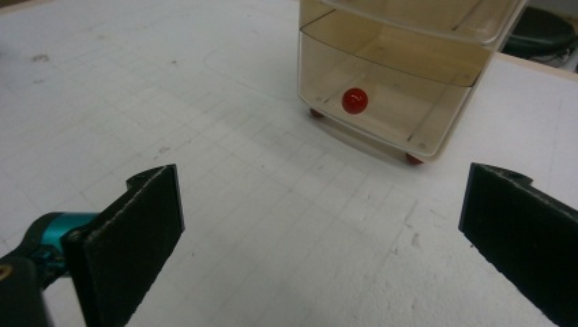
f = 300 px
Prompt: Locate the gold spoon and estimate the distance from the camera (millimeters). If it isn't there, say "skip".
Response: skip

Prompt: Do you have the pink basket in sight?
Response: Nope

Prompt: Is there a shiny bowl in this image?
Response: Nope

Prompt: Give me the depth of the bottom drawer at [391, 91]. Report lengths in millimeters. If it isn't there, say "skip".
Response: 189 millimetres

